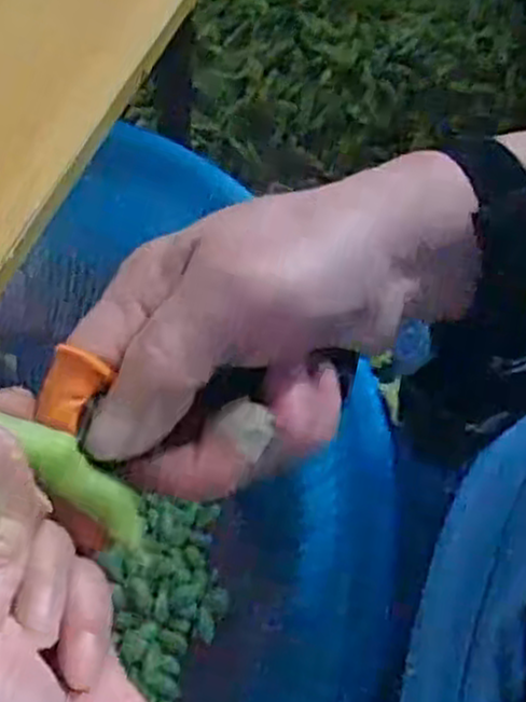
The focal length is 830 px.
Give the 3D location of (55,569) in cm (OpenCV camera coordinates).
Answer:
(-5.4, 5.5, 22.6)

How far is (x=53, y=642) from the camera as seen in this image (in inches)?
8.51

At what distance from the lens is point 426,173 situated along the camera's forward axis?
0.271 metres

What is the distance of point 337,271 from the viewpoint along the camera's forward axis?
24.2 cm

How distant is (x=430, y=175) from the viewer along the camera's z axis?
271mm

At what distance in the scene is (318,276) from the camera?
0.782ft

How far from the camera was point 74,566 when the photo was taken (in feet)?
0.763

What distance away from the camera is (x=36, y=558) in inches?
8.70

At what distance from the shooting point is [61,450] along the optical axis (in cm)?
22.8

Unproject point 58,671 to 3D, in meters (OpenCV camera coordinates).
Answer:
(-0.050, 0.075, 0.215)

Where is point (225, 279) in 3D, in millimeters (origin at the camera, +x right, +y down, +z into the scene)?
(-10, -20, 225)

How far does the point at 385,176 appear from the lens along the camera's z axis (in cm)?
26.5
